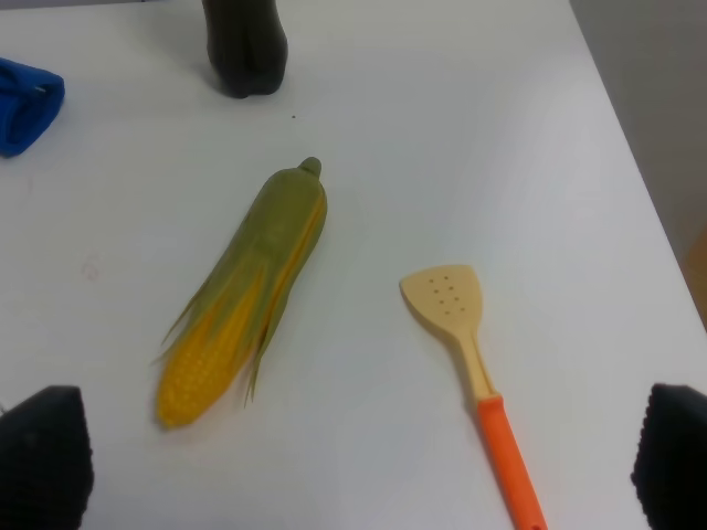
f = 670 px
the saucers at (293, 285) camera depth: saucers not found
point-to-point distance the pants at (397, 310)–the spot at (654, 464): no pants in this image
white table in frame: yes
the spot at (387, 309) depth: 441 millimetres
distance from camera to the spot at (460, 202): 500 millimetres
